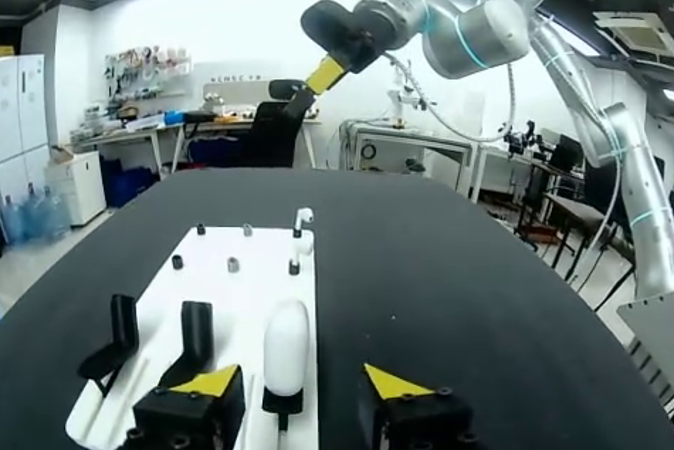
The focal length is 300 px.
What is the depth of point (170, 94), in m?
2.69
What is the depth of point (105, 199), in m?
2.47
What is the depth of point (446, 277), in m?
0.31
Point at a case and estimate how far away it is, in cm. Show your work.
Pixel: (285, 345)
Opposite edges: (263, 348), (308, 348)
Span in pixels = 308 - 263 = 45 px
Real span: about 2.3 cm
Distance = focal length * real span / span in pixels = 300 * 2.3 / 45 = 15.3 cm
